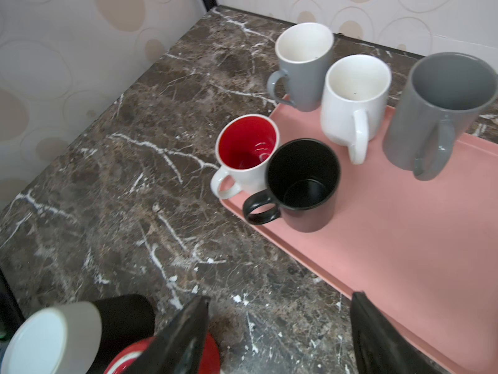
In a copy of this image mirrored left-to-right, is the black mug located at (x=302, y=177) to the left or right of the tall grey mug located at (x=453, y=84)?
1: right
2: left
1
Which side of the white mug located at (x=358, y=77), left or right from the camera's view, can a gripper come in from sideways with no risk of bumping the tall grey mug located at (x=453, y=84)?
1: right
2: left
2
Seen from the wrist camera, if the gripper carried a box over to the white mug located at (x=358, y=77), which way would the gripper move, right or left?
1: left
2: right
2
